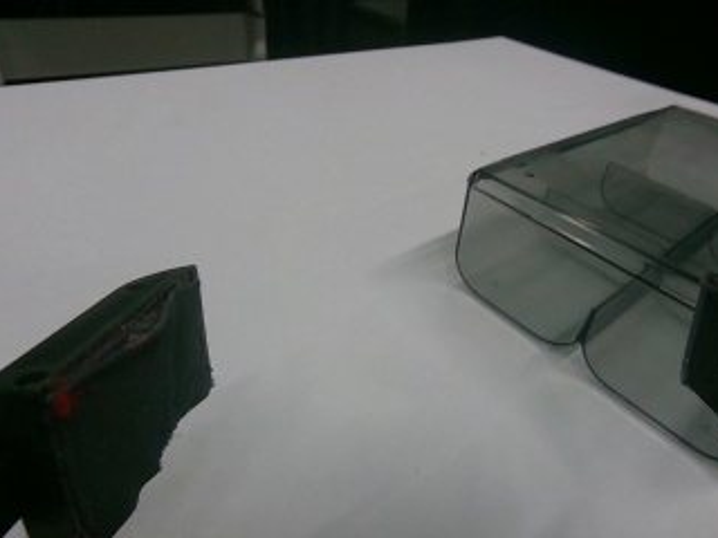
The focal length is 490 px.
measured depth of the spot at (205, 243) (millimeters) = 213
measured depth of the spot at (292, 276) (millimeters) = 198
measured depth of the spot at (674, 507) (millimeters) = 127
